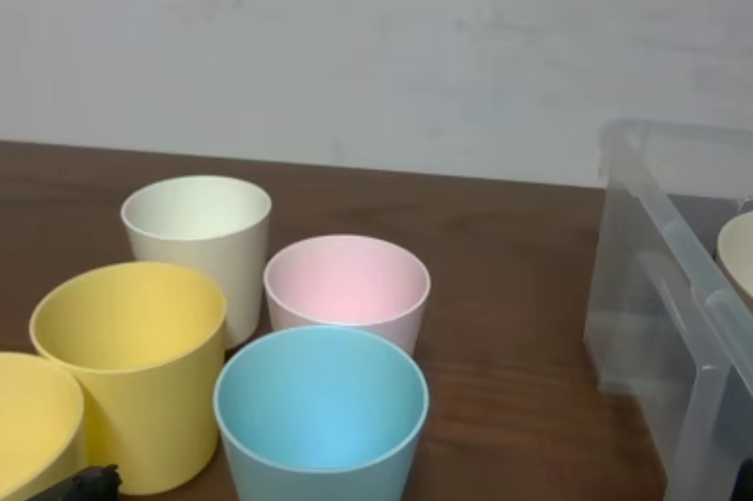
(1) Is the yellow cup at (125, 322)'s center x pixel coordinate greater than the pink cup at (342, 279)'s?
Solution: No
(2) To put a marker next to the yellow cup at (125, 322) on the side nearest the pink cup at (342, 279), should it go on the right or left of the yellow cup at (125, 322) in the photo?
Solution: Right
